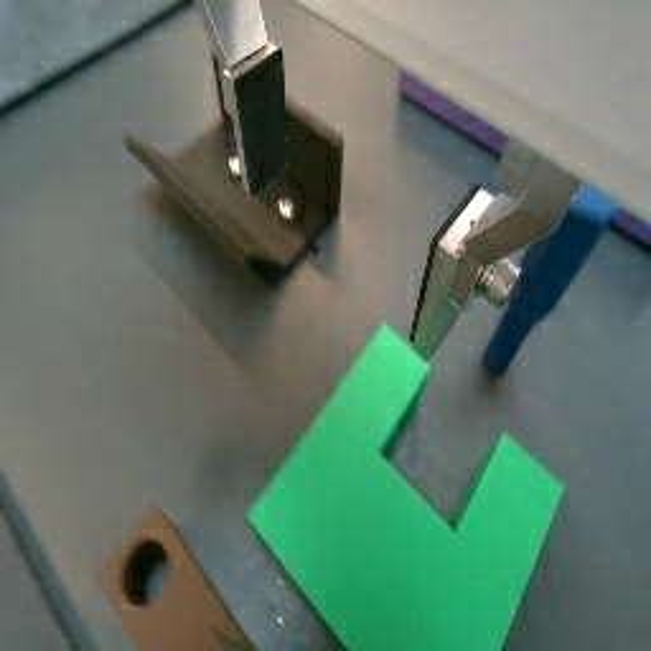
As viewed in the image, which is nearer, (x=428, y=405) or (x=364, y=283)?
(x=428, y=405)

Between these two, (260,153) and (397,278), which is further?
(397,278)

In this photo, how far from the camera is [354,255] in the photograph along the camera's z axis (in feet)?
0.887

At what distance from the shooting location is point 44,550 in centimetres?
19.1

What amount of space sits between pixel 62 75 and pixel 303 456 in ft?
1.164

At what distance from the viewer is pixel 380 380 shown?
19.8cm

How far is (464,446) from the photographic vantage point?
0.703 feet

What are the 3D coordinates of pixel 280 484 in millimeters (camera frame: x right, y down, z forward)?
(-16, 53, 175)

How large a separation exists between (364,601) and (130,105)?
343 mm

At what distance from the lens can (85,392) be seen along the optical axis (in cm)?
22.6

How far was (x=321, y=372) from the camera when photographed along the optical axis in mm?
233

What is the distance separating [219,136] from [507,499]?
0.892ft

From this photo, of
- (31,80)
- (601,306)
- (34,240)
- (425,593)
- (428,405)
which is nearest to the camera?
(425,593)

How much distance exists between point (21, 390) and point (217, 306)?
0.381 feet

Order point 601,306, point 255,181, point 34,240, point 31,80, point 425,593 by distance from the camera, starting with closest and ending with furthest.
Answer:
1. point 425,593
2. point 255,181
3. point 601,306
4. point 34,240
5. point 31,80

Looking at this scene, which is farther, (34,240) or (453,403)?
(34,240)

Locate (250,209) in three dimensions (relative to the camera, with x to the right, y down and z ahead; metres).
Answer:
(-0.048, -0.061, 0.279)

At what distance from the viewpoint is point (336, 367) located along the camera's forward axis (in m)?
0.234

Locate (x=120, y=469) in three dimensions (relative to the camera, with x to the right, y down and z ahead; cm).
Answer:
(-10.4, 5.7, 20.8)

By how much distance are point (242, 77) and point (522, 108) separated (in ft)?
0.382

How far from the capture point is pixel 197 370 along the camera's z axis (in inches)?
9.16

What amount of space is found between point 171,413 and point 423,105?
0.892 feet

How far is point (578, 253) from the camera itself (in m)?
0.160
